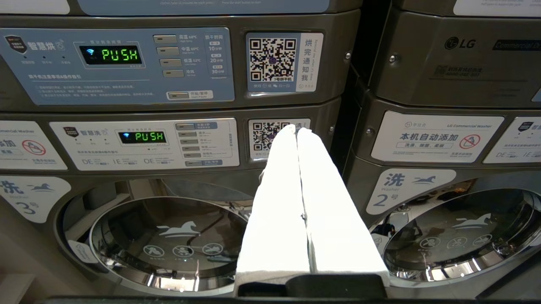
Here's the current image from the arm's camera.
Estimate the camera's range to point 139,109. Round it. 40 centimetres
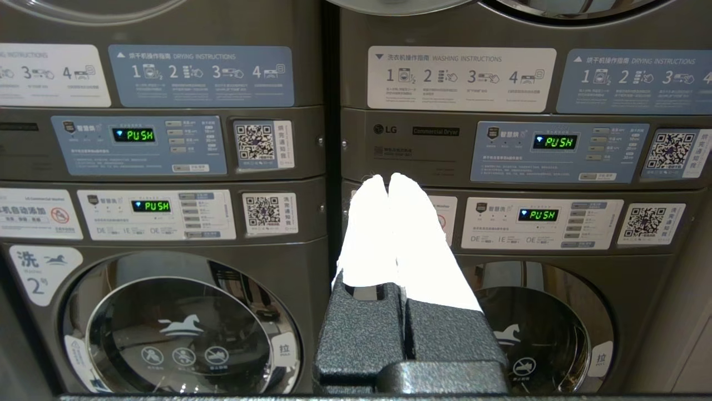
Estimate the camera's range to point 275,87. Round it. 60 centimetres
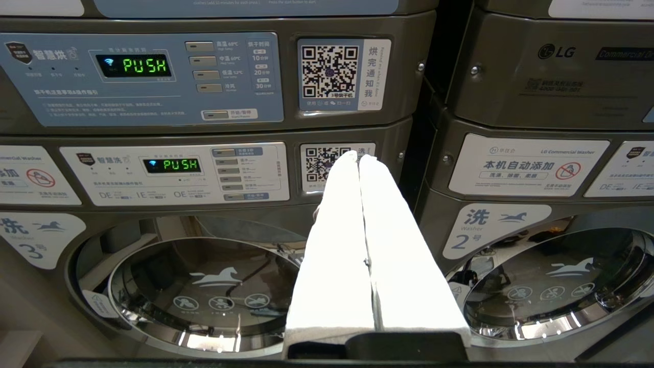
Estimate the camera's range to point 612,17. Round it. 34 centimetres
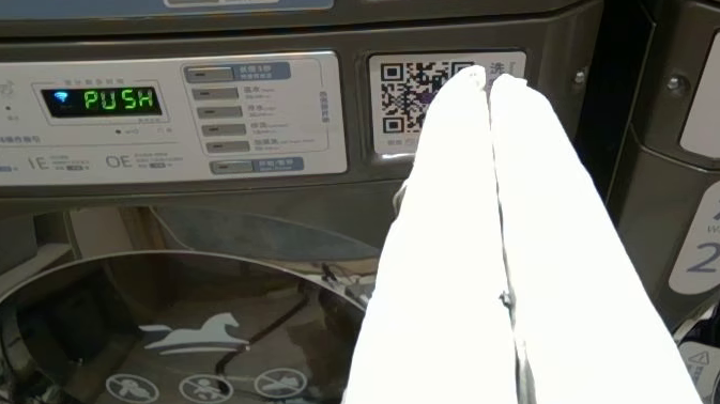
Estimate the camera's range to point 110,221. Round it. 55 centimetres
